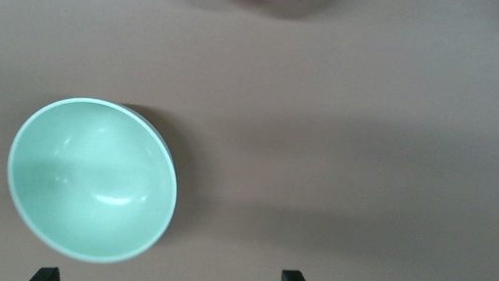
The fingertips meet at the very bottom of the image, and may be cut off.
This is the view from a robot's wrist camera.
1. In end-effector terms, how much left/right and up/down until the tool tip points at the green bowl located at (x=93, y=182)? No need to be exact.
left: 3 inches, up: 0 inches
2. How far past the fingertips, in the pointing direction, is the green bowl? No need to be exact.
~7 inches
